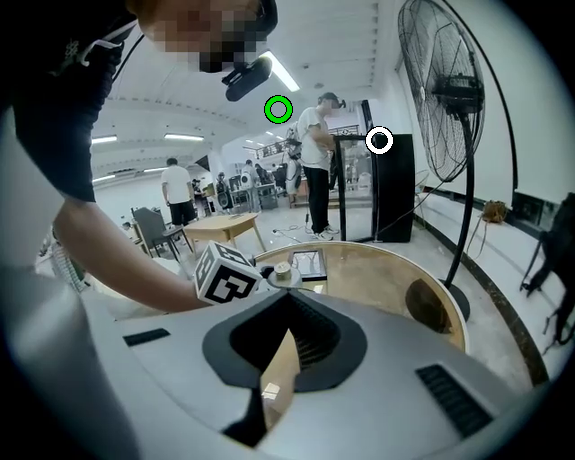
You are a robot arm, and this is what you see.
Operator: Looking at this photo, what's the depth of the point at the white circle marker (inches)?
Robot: 38.9
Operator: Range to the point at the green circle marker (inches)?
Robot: 126.3
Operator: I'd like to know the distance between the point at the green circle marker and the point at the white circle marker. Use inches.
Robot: 139.8
